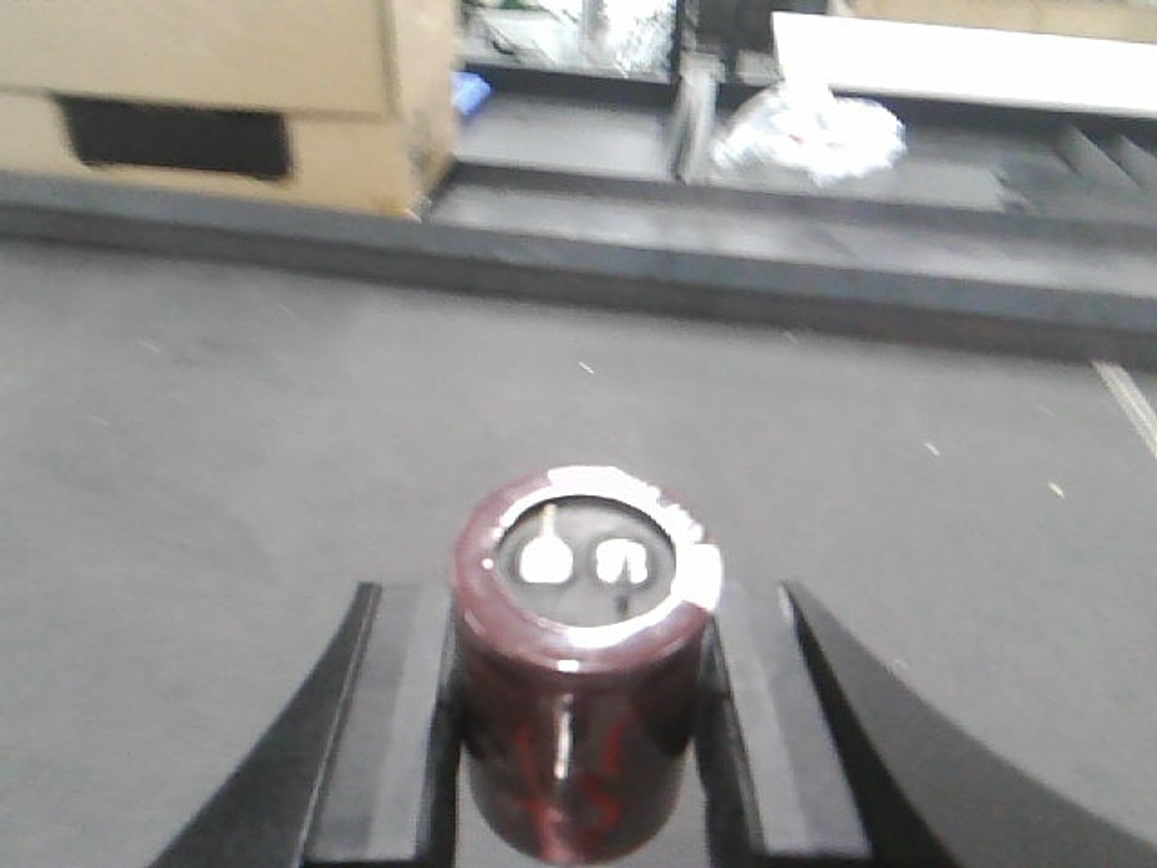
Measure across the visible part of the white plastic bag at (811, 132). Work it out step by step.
Real span ≈ 29.3 cm
Edges: (732, 119), (903, 149)
Apparent span = sqrt((903 - 732)^2 + (149 - 119)^2) = 174 px
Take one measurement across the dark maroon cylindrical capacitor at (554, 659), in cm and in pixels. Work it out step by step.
Real span ≈ 2.8 cm
Edges: (458, 639), (695, 688)
Apparent span = sqrt((695 - 458)^2 + (688 - 639)^2) = 242 px
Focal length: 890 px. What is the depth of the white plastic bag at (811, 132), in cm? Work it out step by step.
Distance = focal length * real span / apparent span = 890 * 29.3 / 174 = 149.9 cm
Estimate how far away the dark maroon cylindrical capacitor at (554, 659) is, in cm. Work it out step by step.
Distance = focal length * real span / apparent span = 890 * 2.8 / 242 = 10.3 cm
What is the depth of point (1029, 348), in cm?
86.5
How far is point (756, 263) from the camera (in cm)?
85.4
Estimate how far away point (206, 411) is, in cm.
74.4
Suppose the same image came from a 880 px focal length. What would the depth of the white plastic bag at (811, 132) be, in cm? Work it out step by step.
Distance = focal length * real span / apparent span = 880 * 29.3 / 174 = 148.2 cm
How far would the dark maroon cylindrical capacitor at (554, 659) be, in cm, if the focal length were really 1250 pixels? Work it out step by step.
Distance = focal length * real span / apparent span = 1250 * 2.8 / 242 = 14.5 cm
